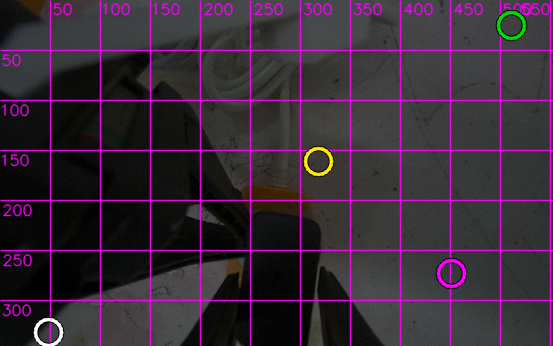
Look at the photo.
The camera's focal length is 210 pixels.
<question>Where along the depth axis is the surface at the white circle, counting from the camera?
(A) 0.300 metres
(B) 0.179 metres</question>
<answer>B</answer>
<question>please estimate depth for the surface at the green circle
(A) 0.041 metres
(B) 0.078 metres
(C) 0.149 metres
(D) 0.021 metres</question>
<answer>C</answer>
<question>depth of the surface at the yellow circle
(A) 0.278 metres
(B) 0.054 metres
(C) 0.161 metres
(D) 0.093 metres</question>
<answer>C</answer>
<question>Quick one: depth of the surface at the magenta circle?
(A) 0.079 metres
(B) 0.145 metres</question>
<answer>B</answer>
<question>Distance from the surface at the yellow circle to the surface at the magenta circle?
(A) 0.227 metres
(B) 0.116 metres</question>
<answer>B</answer>
